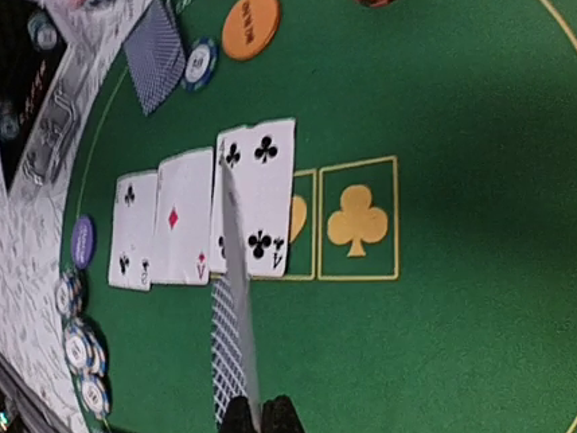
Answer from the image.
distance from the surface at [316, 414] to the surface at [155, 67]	11 inches.
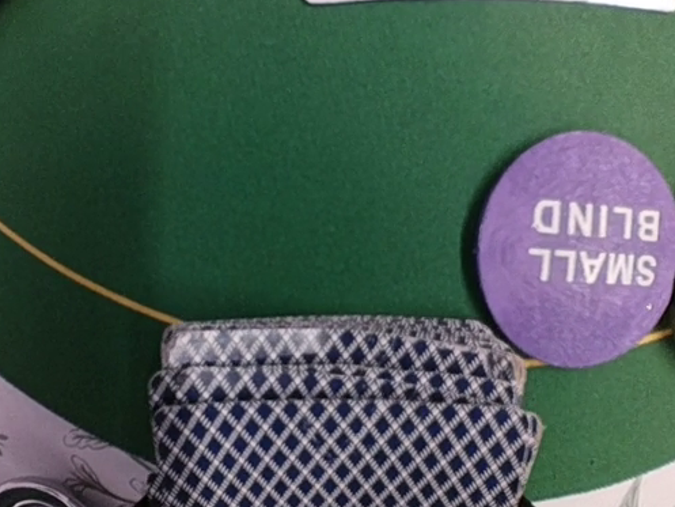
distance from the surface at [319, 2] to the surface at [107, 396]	4 inches.
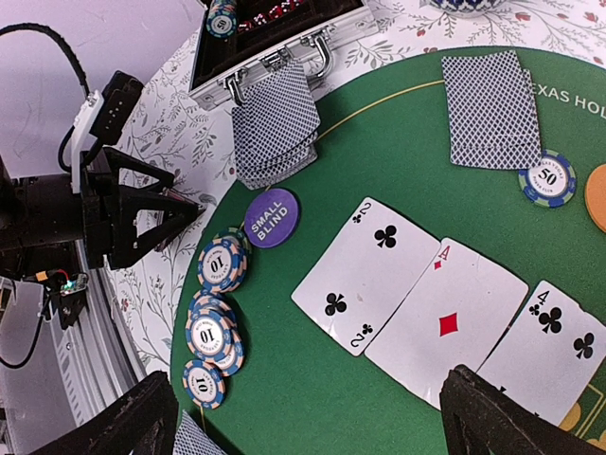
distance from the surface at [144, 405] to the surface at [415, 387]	6 inches.
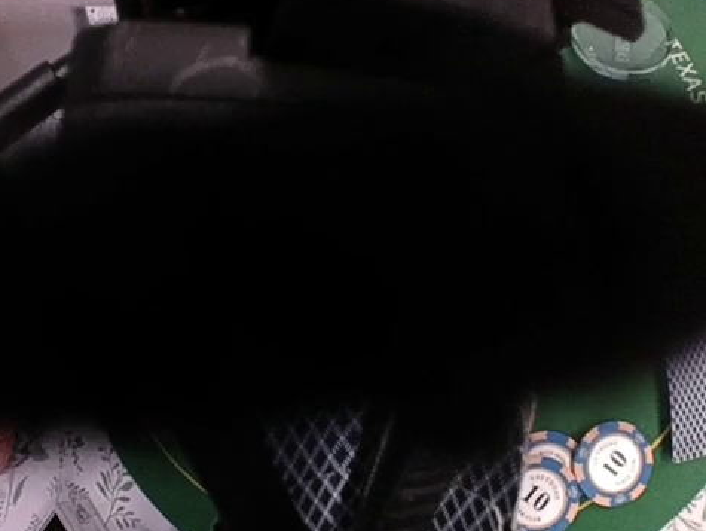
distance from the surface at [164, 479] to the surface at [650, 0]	17 inches.
